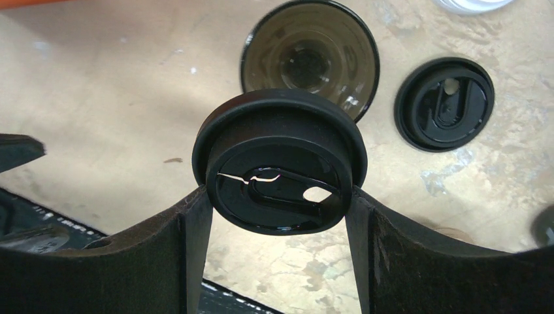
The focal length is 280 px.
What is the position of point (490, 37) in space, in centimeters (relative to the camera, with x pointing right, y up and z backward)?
(18.4, 11.0, -24.8)

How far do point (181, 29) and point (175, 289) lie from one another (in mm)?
242

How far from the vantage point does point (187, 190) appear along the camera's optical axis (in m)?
0.32

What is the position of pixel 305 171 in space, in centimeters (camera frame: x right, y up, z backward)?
(1.0, -0.5, -13.0)

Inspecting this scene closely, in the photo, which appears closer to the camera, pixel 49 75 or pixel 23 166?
pixel 49 75

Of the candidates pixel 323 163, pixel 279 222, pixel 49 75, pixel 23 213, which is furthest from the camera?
pixel 23 213

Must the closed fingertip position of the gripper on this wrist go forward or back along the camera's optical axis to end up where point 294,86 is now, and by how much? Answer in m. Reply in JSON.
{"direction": "forward", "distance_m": 0.123}

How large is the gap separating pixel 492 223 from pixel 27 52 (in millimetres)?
517

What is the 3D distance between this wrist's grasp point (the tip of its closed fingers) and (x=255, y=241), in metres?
0.21

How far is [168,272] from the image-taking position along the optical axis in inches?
3.49

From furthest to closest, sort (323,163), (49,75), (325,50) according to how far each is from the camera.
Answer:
(49,75), (325,50), (323,163)

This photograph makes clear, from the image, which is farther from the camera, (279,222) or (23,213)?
(23,213)

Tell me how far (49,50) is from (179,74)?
0.13 metres

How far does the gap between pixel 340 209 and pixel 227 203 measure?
0.181 ft

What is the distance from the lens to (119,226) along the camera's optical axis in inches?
13.51

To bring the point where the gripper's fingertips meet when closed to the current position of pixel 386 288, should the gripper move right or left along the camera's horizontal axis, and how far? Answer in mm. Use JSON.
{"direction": "right", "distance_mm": 36}

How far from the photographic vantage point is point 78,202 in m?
0.34

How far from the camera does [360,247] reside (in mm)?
120

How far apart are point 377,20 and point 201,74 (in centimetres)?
16.9

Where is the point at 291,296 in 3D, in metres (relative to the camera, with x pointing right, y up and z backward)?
(0.012, -0.174, -0.365)

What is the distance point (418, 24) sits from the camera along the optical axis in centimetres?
24.9

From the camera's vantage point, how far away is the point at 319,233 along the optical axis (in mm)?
329

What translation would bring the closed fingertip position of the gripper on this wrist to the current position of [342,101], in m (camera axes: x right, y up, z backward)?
(0.059, 0.073, -0.121)

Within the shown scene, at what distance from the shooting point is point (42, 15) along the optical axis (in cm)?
26.4

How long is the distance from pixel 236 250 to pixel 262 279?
0.173 feet

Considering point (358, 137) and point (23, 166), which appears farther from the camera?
point (23, 166)

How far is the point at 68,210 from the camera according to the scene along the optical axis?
13.40 inches
